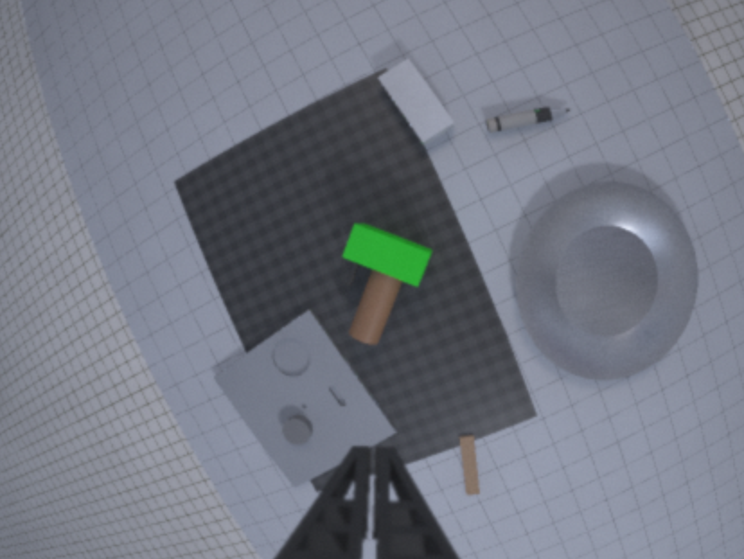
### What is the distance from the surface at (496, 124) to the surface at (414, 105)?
Approx. 81 mm.

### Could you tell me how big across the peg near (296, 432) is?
Approx. 31 mm.

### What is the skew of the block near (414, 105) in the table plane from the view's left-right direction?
Approx. 57°.

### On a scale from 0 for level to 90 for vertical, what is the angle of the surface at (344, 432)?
Approx. 0°.

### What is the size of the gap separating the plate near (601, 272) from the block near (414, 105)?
Approx. 119 mm.

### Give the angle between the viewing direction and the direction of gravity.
Approx. 11°.

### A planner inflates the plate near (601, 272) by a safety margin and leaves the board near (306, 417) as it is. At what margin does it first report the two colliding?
Approx. 169 mm.

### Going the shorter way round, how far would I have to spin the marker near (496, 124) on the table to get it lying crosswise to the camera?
Approx. 13°.

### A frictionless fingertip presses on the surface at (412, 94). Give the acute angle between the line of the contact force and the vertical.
Approx. 0°.

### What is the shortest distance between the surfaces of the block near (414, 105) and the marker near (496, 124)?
Approx. 32 mm.

